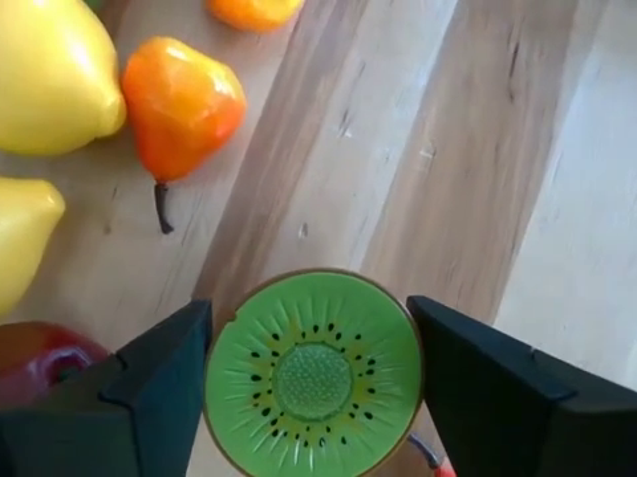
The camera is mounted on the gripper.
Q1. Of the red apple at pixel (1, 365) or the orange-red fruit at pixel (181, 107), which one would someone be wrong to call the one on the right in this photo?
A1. the red apple

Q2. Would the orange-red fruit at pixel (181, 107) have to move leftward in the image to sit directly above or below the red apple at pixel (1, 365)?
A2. yes

